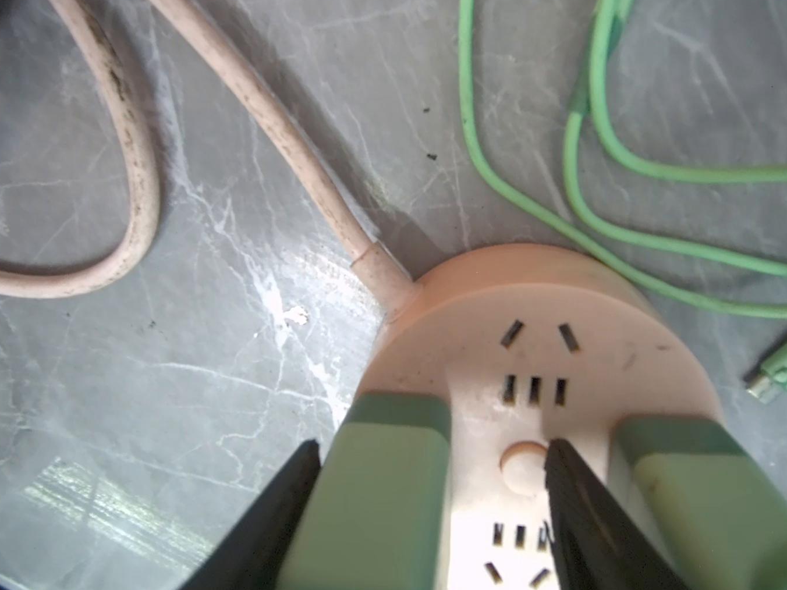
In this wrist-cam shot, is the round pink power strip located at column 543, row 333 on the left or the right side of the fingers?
Confirmed: right.
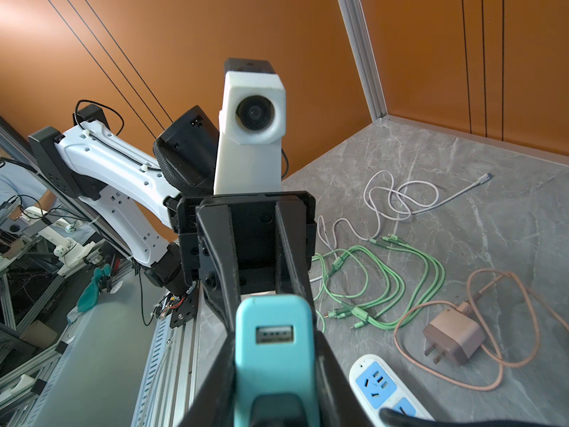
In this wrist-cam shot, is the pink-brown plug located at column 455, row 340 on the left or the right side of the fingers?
Confirmed: right.
